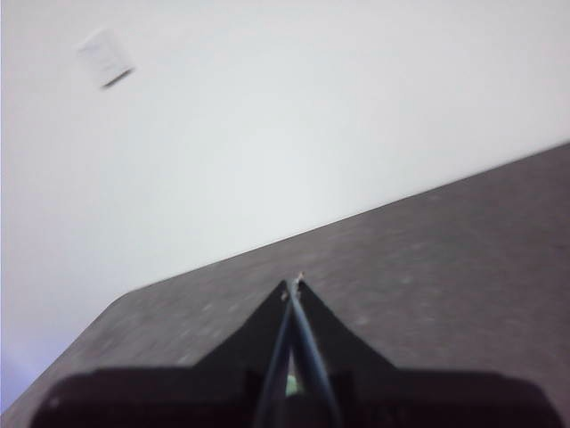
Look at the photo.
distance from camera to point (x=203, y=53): 776 mm
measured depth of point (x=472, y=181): 729 mm
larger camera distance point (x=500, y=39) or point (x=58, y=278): point (x=58, y=278)
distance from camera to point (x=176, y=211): 957 mm
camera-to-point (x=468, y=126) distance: 723 mm
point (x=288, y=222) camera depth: 904 mm
